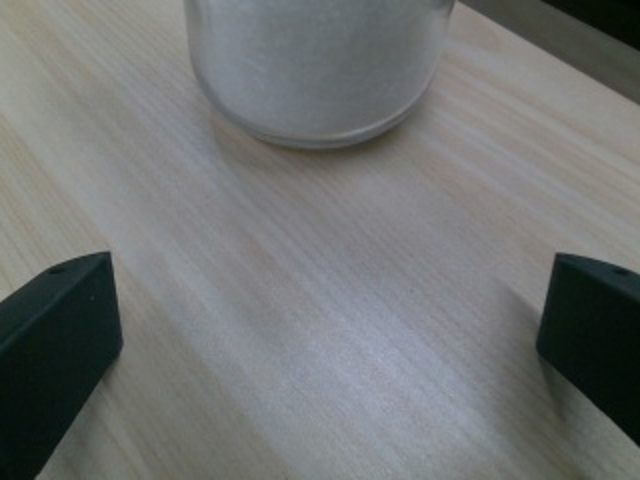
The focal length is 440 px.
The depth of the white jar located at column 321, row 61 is 127 mm.
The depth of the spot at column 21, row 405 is 60 mm.
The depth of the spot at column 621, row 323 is 80 mm.
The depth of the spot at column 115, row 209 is 141 mm.
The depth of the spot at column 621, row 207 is 160 mm.
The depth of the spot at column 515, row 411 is 123 mm.
